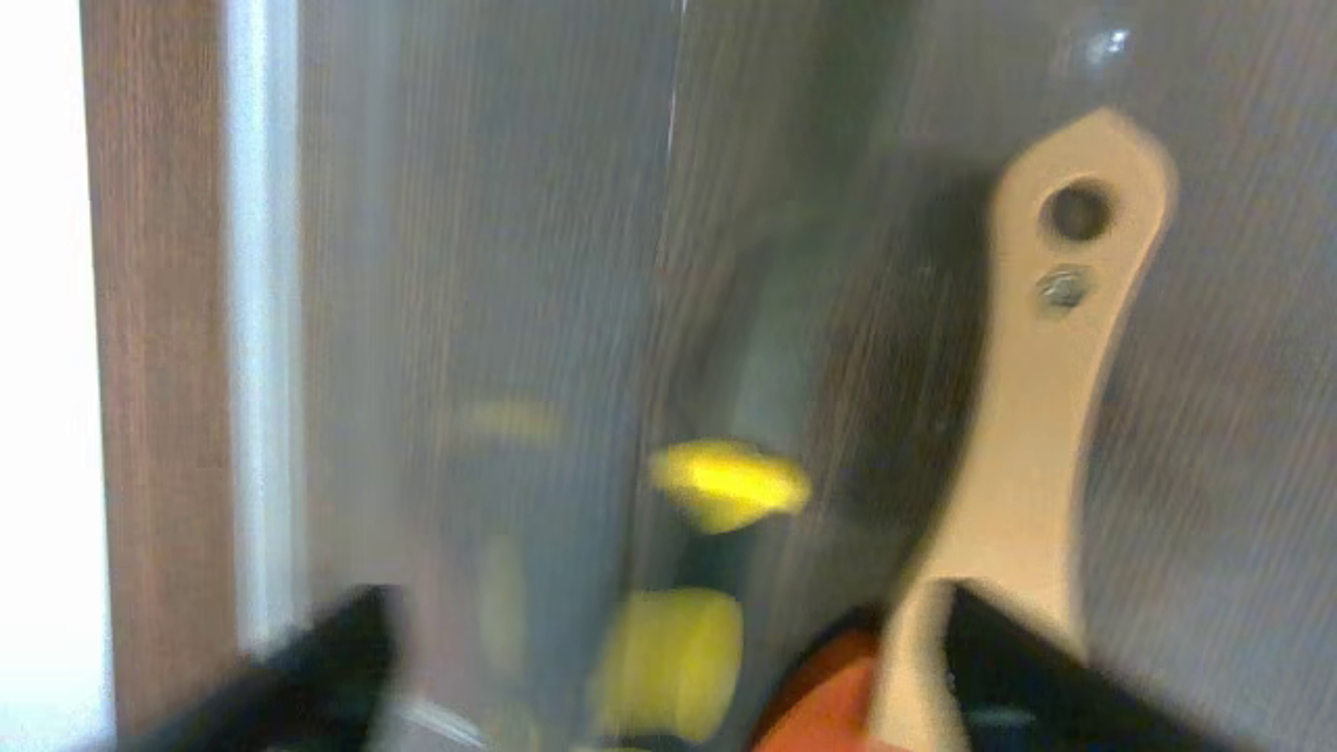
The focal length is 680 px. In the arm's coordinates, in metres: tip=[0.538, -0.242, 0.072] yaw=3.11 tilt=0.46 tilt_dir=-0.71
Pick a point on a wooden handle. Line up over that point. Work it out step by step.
Wooden handle: pixel (1056, 397)
Spot straight below the gripper: (777, 470)
Error right in the image ≈ 0.055 m
Error up in the image ≈ 0.025 m
Image right, in the arm's axes = (cos(yaw), sin(yaw)) = (cos(3.11), sin(3.11)) = (-1.000, 0.032)
Image up, in the arm's axes = (-sin(yaw), cos(yaw)) = (-0.032, -1.000)
Move = error right × image right + error up × image up = 0.055 × (-1.000, 0.032) + 0.025 × (-0.032, -1.000) = (-0.056, -0.023) m
Target = tip + move = (0.538, -0.242) + (-0.056, -0.023) = (0.482, -0.265) m
Length of the move = √((-0.056)² + (-0.023)²) = 0.061 m
Lined up to begin with (within 0.02 m)? 0.061 ≥ 0.02, so no
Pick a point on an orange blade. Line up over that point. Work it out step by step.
Orange blade: pixel (824, 692)
Spot straight below the gripper: (777, 470)
Error right in the image ≈ 0.016 m
Error up in the image ≈ -0.048 m
Image right, in the arm's axes = (cos(yaw), sin(yaw)) = (cos(3.11), sin(3.11)) = (-1.000, 0.032)
Image up, in the arm's axes = (-sin(yaw), cos(yaw)) = (-0.032, -1.000)
Move = error right × image right + error up × image up = 0.016 × (-1.000, 0.032) + (-0.048) × (-0.032, -1.000) = (-0.014, 0.049) m
Target = tip + move = (0.538, -0.242) + (-0.014, 0.049) = (0.524, -0.193) m
Length of the move = √((-0.014)² + 0.049²) = 0.051 m
Lined up to begin with (within 0.02 m)? 0.051 ≥ 0.02, so no
